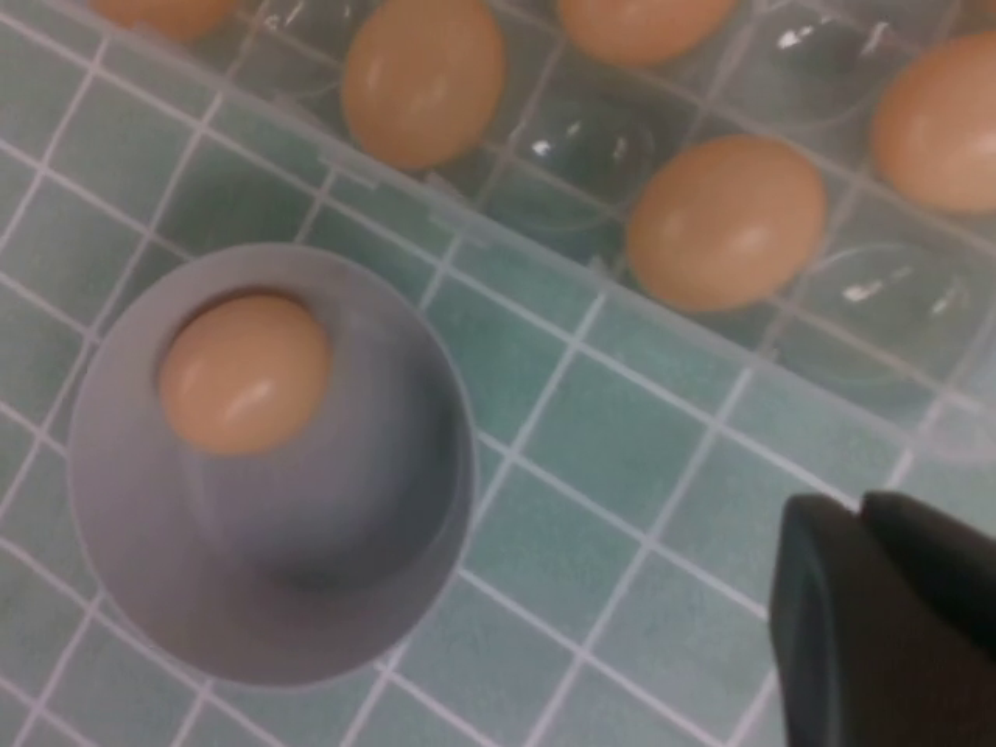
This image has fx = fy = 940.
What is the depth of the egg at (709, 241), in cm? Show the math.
Physical size ~ 5.2 cm
Edge pixels: (655, 296), (798, 153)
Size in the image = sqrt((798 - 655)**2 + (296 - 153)**2) = 202 px
Depth = focal length * physical size / size in the image = 940 * 5.2 / 202 = 24.2 cm
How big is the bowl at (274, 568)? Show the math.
Physical size ~ 12.3 cm
Edge pixels: (177, 657), (370, 273)
Size in the image = sqrt((370 - 177)**2 + (657 - 273)**2) = 430 px
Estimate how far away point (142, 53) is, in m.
0.329
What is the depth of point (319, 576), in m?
0.304
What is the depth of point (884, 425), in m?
0.268
